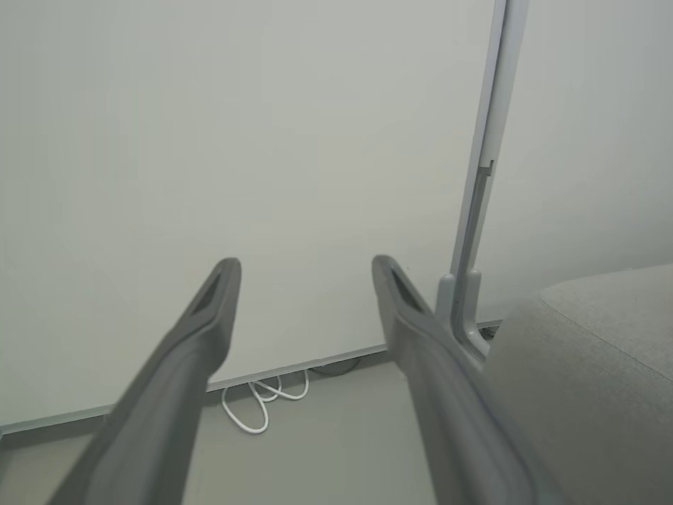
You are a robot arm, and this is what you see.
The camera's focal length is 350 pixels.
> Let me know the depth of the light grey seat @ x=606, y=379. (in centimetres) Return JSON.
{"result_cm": 42.8}
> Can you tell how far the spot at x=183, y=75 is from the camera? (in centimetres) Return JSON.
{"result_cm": 47.1}
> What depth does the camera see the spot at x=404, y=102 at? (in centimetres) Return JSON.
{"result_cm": 61.4}
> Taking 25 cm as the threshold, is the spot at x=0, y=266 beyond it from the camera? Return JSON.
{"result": true}
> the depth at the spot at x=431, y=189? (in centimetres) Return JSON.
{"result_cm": 70.8}
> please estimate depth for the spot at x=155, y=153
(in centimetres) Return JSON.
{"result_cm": 49.6}
